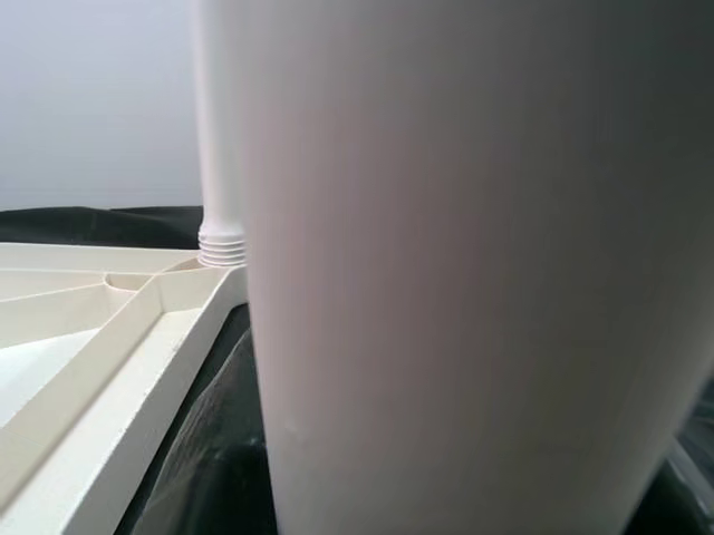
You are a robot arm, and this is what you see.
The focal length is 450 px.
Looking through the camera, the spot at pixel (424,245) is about 49 millimeters away.
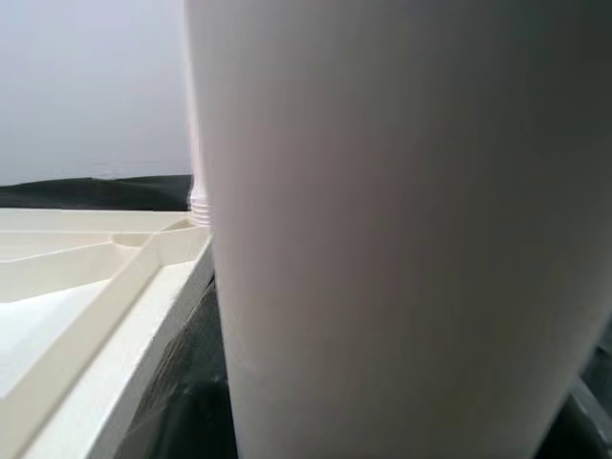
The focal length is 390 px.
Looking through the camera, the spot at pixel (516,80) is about 43 millimeters away.
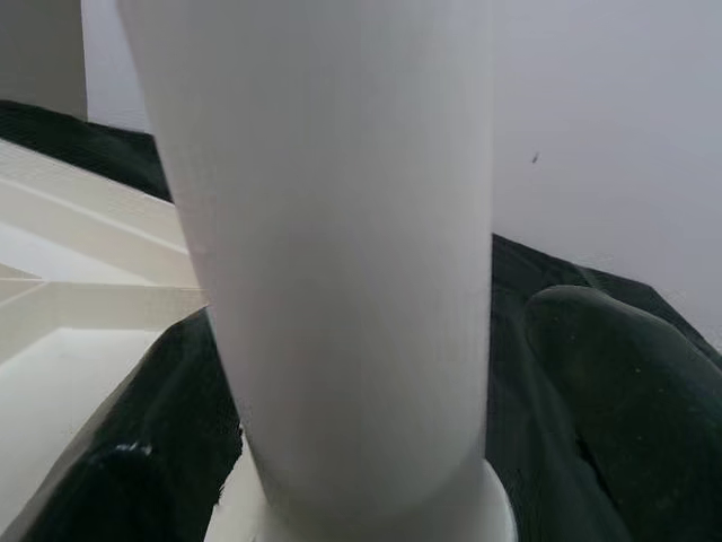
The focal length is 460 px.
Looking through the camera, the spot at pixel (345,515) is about 63 millimeters away.
